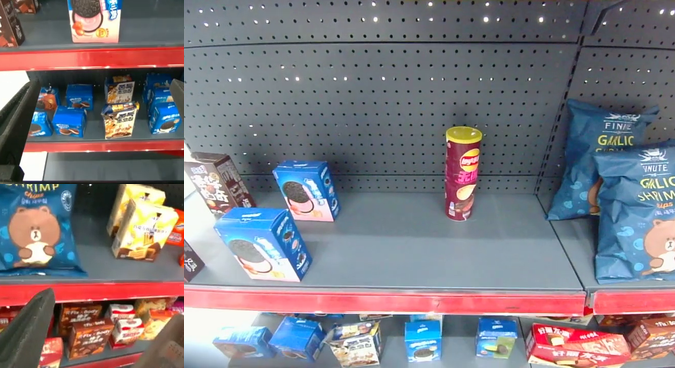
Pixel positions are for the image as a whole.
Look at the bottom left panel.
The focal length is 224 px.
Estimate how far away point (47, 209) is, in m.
0.359
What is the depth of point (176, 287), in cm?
55.7
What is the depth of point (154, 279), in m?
0.522
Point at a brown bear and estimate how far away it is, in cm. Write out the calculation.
Position in the image: (28, 226)
Edges: (33, 208), (36, 265)
Span in the image = √((36 - 33)² + (265 - 208)²) = 57 px
Physical span ≈ 9.0 cm
Distance = focal length × physical span / span in the image = 224 × 9.0 / 57 = 35.4 cm
